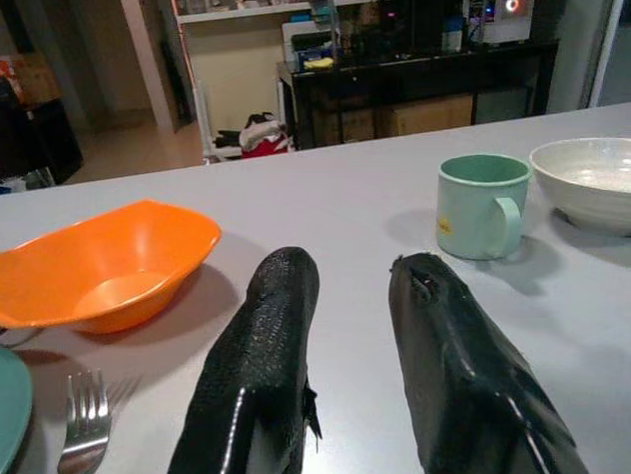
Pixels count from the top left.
Can you see whether the point at (295, 249) or the fork near (81, 433) is farther from the camera? Answer in a sentence.
Answer: The fork near (81, 433), it's more distant.
closer to camera: the point at (250, 309) or the point at (519, 271)? Answer in a sentence.
Answer: It's the point at (250, 309).
What depth would a depth sensor at the camera report for the point at (93, 277)? I need it in inches. Answer in a sentence.
Answer: I'd estimate 14.7 inches.
How far away from the viewer does the point at (274, 304) sit? I need it in inches. Tell me briefly.
Answer: 2.8 inches from the camera.
How far does the camera sit from the point at (546, 255)? I need it in inches. Tell me briefly.
Answer: About 14.2 inches from the camera.
Tell me the distance from the viewpoint to the point at (478, 264). I need it in inches. Tell me briefly.
Answer: Somewhere near 14.3 inches.
